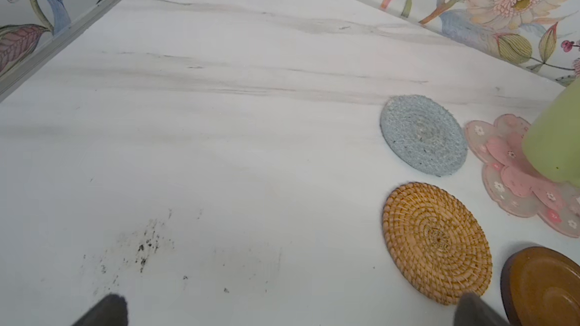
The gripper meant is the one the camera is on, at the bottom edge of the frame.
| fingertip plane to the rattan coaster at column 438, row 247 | 16.5 cm. |
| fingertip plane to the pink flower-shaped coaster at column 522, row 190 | 24.2 cm. |
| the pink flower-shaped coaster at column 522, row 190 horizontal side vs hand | Right. |
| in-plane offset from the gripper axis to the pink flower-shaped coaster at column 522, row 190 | 26.2 cm right; 14.5 cm down. |
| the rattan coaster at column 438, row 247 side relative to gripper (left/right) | Right. |
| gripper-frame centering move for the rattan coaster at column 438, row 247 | 13.7 cm right; 14.6 cm down. |
